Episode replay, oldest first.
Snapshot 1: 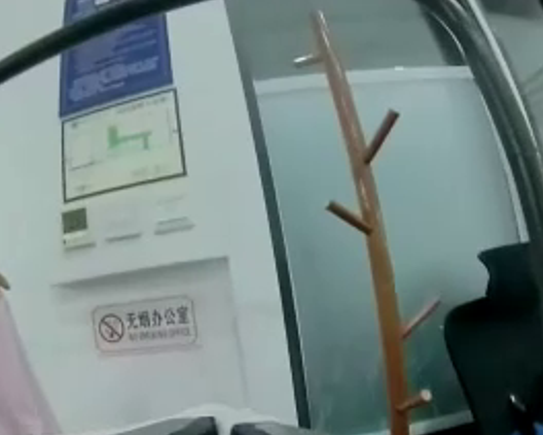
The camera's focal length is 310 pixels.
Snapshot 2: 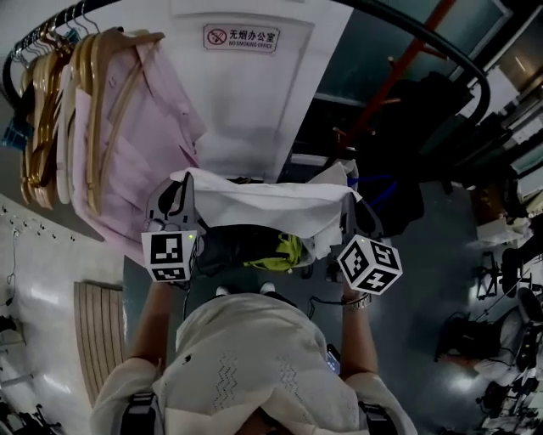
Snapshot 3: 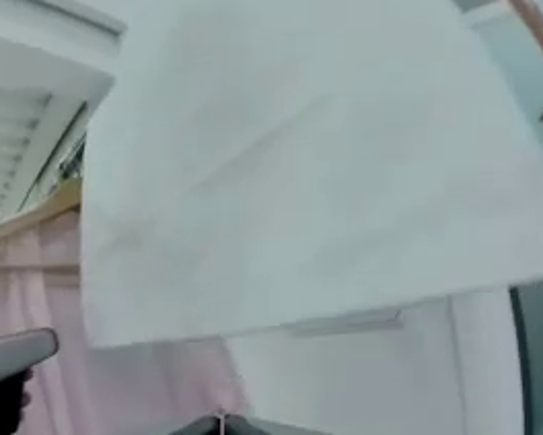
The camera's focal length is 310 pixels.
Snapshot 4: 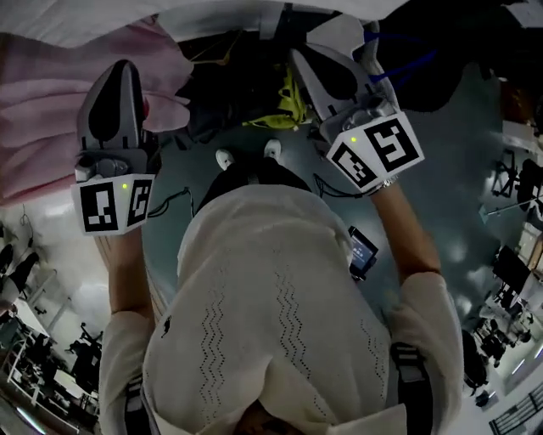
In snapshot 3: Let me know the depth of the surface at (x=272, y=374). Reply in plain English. The camera depth at the surface at (x=272, y=374) is 676 millimetres.
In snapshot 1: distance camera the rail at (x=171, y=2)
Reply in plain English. The camera depth at the rail at (x=171, y=2) is 260 millimetres.
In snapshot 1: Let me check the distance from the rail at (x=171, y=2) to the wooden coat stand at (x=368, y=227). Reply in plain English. In the real scene, the rail at (x=171, y=2) and the wooden coat stand at (x=368, y=227) are separated by 398 millimetres, point to point.
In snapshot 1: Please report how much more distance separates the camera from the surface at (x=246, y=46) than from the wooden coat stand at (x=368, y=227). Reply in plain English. The surface at (x=246, y=46) is more remote from the camera than the wooden coat stand at (x=368, y=227) by 670 millimetres.
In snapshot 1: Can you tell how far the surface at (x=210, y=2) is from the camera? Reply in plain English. The surface at (x=210, y=2) sits 724 millimetres from the camera.
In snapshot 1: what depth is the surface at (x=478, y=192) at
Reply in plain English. The z-distance from the camera to the surface at (x=478, y=192) is 1043 millimetres.
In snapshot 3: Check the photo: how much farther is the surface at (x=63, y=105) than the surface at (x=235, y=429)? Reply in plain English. Compared with the surface at (x=235, y=429), the surface at (x=63, y=105) is farther from the lens by 1462 millimetres.
